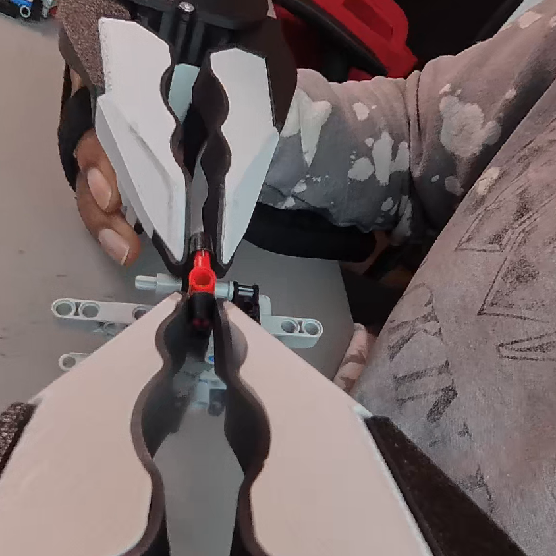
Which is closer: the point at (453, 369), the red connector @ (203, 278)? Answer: The red connector @ (203, 278), by the look of it.
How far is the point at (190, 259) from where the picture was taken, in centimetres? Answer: 16.2 cm.
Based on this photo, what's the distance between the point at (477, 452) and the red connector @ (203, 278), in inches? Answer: Approximately 6.0 in.
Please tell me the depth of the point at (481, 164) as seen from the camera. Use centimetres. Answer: Depth: 38.7 cm.
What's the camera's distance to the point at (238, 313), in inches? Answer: It's 5.0 in away.
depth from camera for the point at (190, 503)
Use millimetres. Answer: The depth is 207 mm.
